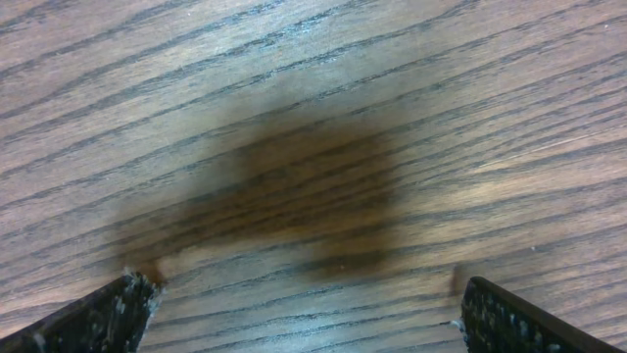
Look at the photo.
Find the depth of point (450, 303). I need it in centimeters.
I'd estimate 10.5 cm.

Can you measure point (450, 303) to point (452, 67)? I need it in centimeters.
Roughly 7.6 cm.

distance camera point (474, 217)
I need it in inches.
I'd estimate 4.0 in.

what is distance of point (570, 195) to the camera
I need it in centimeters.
Somewhere near 10.1 cm.

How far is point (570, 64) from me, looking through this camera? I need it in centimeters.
Its depth is about 9.5 cm.

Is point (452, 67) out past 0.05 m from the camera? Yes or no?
Yes

